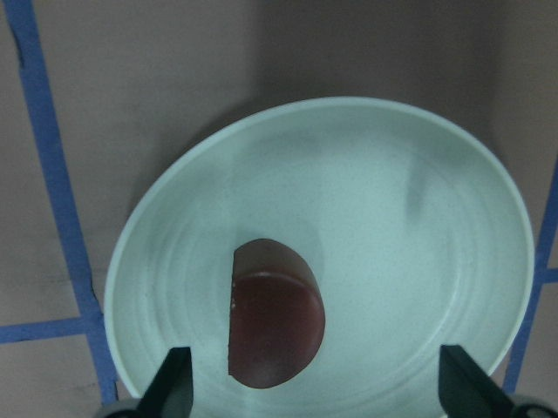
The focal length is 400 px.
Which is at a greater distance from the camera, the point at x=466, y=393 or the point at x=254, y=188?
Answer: The point at x=254, y=188.
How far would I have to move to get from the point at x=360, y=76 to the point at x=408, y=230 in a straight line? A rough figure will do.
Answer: 80 mm.
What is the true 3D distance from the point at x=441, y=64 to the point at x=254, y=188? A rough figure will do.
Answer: 99 mm.
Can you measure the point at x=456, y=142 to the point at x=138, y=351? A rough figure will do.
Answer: 170 mm.
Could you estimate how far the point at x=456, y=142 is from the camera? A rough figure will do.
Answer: 168 mm.
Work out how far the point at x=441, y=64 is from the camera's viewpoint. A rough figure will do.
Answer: 177 mm.
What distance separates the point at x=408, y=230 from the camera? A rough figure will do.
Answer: 203 mm.
